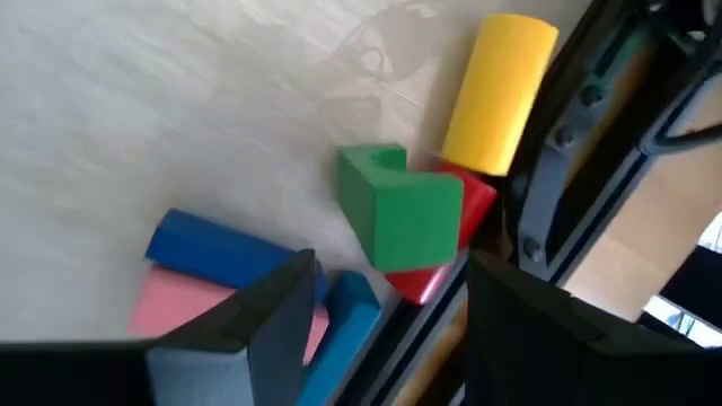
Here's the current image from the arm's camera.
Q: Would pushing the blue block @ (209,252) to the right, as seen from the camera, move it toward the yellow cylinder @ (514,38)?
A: yes
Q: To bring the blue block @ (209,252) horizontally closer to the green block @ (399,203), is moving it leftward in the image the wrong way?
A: yes
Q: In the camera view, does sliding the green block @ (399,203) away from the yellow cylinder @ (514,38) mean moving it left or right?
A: left
